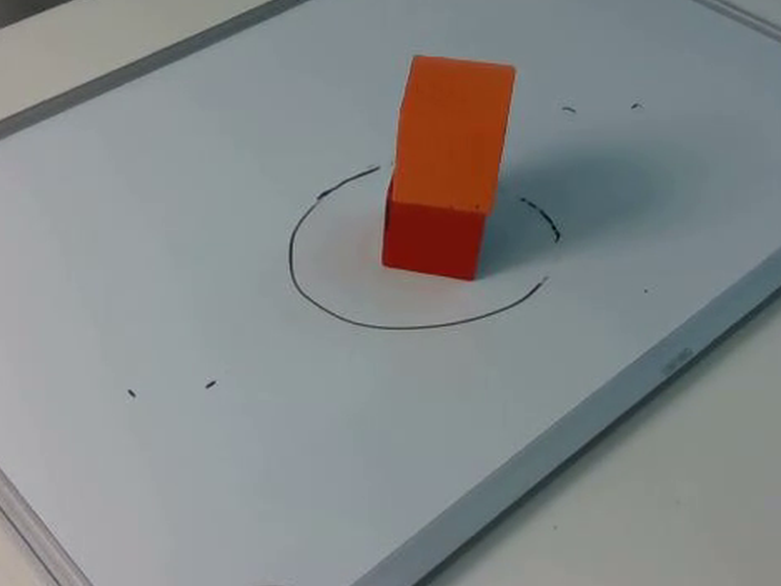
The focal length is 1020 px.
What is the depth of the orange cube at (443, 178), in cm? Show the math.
True size ≈ 10.6 cm
Edge pixels: (427, 271), (464, 60)
Size in the image = √((464 − 427)² + (271 − 60)²) = 214 px
Distance = focal length × true size ÷ size in the image = 1020 × 10.6 ÷ 214 = 50.5 cm
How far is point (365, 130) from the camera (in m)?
0.617
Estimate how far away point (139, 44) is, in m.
0.696
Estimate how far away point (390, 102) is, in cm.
63.8
